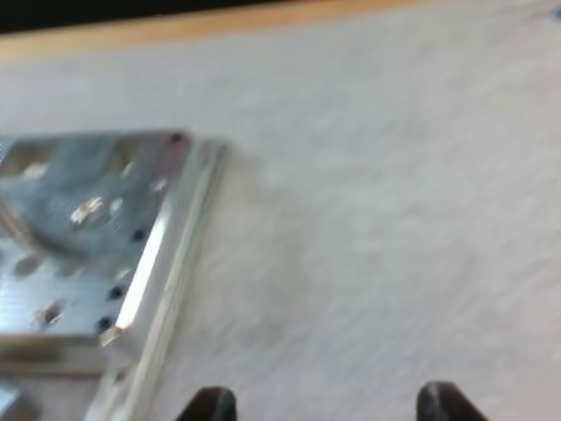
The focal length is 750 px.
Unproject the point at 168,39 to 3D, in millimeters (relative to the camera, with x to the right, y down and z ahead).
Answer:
(-110, -169, 747)

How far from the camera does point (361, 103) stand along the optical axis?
2.028 ft

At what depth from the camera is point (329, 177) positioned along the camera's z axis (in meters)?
0.563

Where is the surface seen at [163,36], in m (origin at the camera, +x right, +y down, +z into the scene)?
(-0.116, -0.174, 0.754)

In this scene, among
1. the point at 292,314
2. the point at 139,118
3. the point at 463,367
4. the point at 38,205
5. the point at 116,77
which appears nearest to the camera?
the point at 463,367

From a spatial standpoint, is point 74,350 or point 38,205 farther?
point 38,205

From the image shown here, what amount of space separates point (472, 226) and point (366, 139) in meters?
0.124

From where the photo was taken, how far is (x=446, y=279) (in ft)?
1.554

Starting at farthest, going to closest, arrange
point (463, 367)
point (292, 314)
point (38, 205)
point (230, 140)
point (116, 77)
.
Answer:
1. point (116, 77)
2. point (230, 140)
3. point (38, 205)
4. point (292, 314)
5. point (463, 367)

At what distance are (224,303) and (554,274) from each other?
21.1 centimetres

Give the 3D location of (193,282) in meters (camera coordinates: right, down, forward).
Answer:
(-0.060, 0.050, 0.515)

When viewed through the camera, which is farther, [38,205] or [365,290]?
[38,205]

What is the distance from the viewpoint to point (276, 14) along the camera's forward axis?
74.2 cm

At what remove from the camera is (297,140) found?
60.0 centimetres

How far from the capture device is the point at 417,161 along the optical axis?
1.823ft

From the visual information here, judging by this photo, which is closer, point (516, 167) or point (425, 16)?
point (516, 167)

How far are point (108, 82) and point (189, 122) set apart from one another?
0.117 m

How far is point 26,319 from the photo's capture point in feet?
1.460

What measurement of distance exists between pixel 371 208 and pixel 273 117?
142 mm

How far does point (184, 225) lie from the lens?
51.5 cm

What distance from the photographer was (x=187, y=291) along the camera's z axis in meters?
0.511

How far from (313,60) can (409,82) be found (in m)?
0.097

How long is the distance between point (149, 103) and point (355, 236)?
0.860 ft
